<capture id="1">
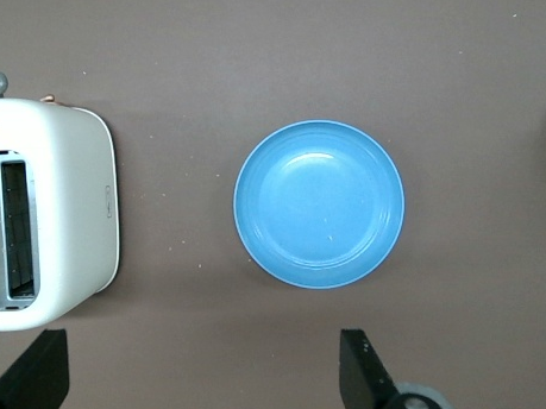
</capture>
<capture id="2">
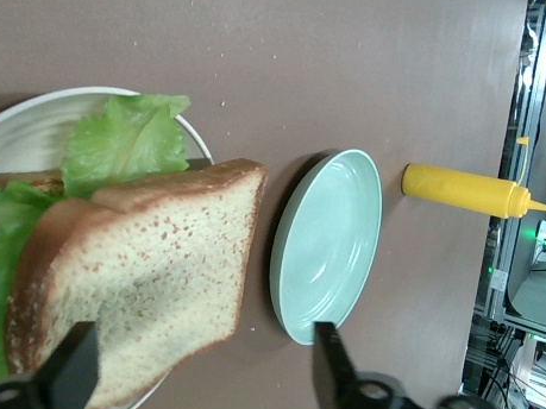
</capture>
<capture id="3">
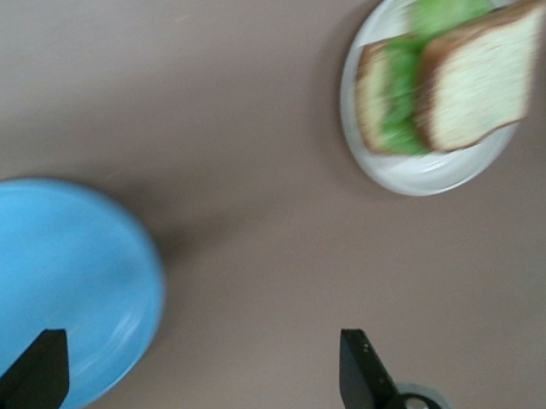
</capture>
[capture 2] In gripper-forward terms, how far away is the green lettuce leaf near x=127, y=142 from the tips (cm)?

8.9

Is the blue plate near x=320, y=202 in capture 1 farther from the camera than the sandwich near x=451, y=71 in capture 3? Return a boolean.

True

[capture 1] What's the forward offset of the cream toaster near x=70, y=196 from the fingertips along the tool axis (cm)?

28.6

